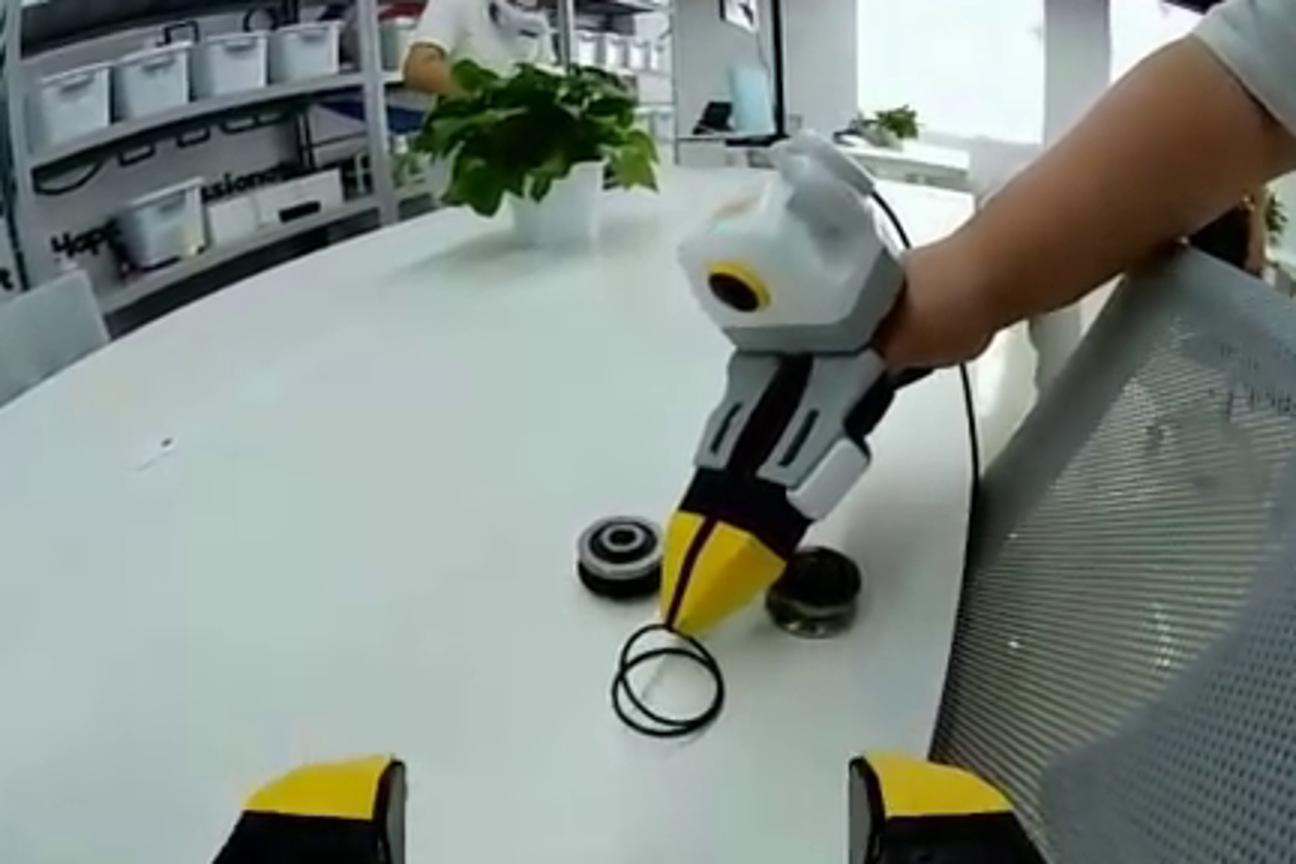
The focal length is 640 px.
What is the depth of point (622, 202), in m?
1.243
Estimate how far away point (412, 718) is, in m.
0.231
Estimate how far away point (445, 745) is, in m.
0.220
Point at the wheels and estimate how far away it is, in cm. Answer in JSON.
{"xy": [622, 553], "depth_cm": 28.4}
